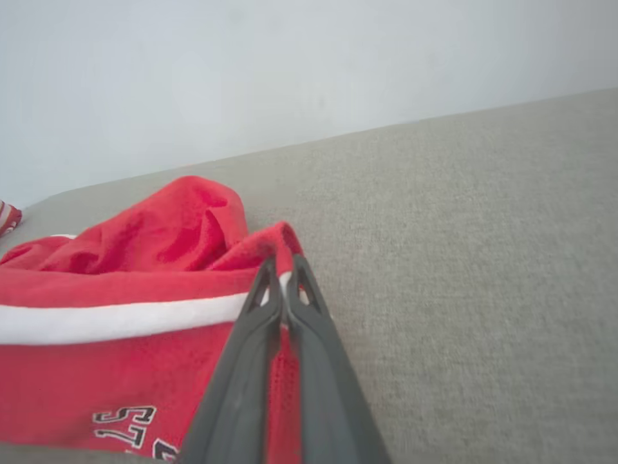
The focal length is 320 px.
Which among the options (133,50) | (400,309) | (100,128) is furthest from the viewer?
(100,128)

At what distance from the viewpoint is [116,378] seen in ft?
0.46

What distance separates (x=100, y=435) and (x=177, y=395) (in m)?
0.06

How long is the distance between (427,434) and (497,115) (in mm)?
301

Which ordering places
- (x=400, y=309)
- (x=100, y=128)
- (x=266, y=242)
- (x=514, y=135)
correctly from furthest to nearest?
1. (x=100, y=128)
2. (x=514, y=135)
3. (x=400, y=309)
4. (x=266, y=242)

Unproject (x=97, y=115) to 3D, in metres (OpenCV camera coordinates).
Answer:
(-0.411, -0.227, 0.605)

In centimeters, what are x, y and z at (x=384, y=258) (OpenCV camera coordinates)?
(4.6, 1.6, 19.0)

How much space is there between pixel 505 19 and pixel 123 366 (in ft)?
1.79

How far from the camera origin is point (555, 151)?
23.4cm

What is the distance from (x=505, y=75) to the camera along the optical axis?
447 mm

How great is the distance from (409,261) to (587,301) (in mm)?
82

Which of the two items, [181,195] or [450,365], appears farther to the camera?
[181,195]

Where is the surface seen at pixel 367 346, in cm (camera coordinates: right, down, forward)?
(2.9, 5.6, 15.1)

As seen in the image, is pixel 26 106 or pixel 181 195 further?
pixel 26 106

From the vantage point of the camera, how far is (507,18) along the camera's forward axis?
16.21 inches

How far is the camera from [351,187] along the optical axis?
10.25 inches

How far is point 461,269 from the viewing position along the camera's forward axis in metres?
0.17

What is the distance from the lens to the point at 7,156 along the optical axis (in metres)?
0.71

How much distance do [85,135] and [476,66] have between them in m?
0.72

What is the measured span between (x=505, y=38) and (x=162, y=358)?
53.1 centimetres

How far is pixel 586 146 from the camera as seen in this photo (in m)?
0.23

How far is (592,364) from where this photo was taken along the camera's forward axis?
12.2 cm

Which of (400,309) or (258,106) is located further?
(258,106)
